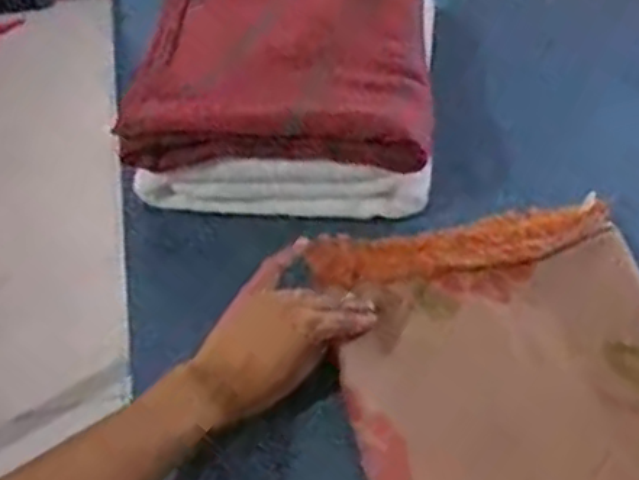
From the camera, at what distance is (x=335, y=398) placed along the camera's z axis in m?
0.593

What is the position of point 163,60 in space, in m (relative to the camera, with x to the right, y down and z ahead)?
(-0.141, -0.164, 0.782)

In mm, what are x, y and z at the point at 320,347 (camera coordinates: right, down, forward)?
(2, 76, 601)

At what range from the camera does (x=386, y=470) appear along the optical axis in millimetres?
547

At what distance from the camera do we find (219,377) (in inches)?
21.81

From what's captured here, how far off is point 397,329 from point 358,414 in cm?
7.9

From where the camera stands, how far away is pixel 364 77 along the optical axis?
69.2cm

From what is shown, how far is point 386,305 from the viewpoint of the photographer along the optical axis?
25.57 inches

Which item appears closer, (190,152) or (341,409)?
(341,409)

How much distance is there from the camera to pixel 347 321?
624 millimetres

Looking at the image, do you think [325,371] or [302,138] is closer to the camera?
[325,371]

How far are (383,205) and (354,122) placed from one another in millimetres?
80

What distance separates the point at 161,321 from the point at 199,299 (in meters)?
0.038

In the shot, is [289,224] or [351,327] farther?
[289,224]

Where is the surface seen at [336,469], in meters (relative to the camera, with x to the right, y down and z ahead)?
(0.012, 0.152, 0.561)

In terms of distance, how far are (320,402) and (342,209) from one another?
198mm

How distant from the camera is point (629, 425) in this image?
0.559 m

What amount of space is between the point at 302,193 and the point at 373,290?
0.381 feet

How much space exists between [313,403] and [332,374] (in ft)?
0.087

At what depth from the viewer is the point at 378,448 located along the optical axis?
56.0cm

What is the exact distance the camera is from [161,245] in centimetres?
74.8
